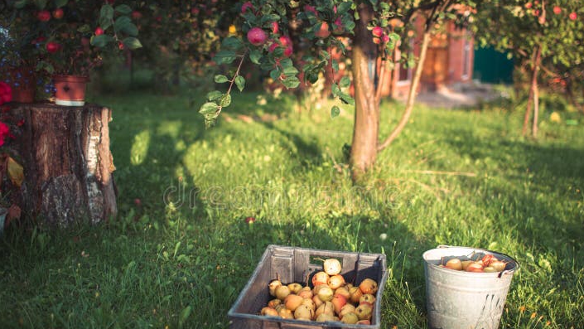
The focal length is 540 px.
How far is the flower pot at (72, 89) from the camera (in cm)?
379.9
